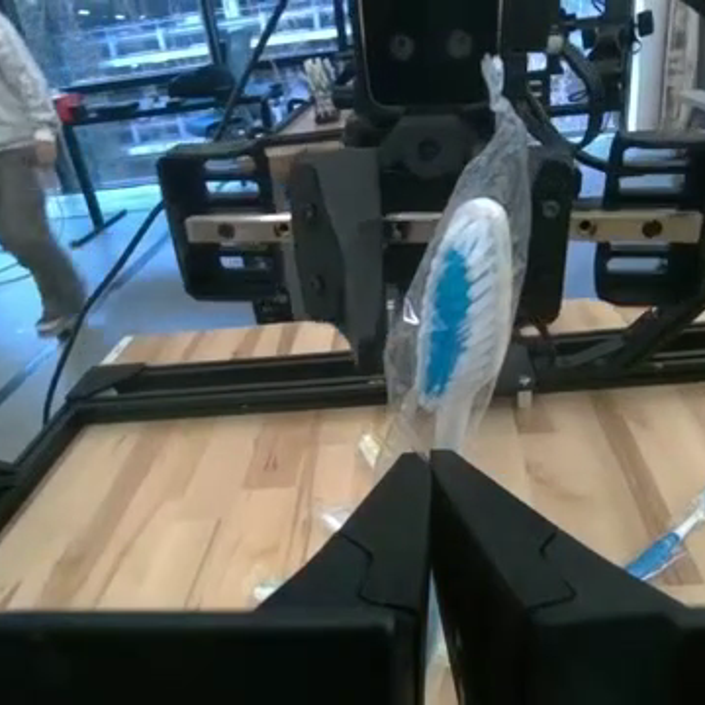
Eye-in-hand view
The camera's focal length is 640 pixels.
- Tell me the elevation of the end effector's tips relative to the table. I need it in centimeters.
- The drop is 24.9 cm.
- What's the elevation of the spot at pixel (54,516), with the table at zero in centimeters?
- Its height is 0.0 cm.
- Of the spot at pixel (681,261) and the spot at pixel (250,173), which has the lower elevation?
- It's the spot at pixel (681,261).
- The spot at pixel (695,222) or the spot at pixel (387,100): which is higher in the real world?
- It's the spot at pixel (387,100).
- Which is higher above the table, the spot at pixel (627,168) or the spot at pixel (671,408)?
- The spot at pixel (627,168) is higher.
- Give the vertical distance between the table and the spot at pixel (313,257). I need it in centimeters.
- Its height is 25.0 cm.
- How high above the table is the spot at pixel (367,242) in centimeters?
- Its height is 26.0 cm.
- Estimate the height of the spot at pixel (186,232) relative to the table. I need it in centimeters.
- Its height is 25.5 cm.
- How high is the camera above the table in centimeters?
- The camera is at 32.1 cm.
